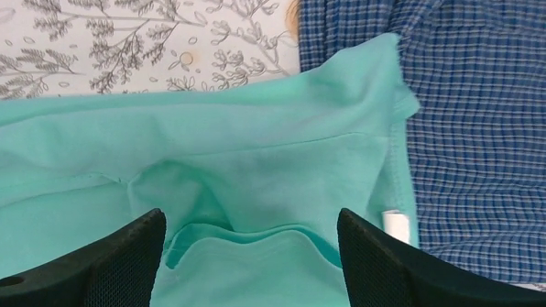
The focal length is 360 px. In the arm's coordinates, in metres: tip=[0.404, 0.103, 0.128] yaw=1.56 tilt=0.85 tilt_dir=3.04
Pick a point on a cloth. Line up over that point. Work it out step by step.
Cloth: pixel (464, 5)
Spot straight below the gripper: (239, 199)
Error right in the image ≈ 0.160 m
Error up in the image ≈ 0.134 m
Image right, in the arm's axes = (cos(yaw), sin(yaw)) = (cos(1.56), sin(1.56)) = (0.011, 1.000)
Image up, in the arm's axes = (-sin(yaw), cos(yaw)) = (-1.000, 0.011)
Move = error right × image right + error up × image up = 0.160 × (0.011, 1.000) + 0.134 × (-1.000, 0.011) = (-0.132, 0.161) m
Goal = tip + move = (0.404, 0.103) + (-0.132, 0.161) = (0.272, 0.264) m
Distance to move = √((-0.132)² + 0.161²) = 0.208 m
Lined up before the move (within 0.02 m)? 0.208 ≥ 0.02, so no
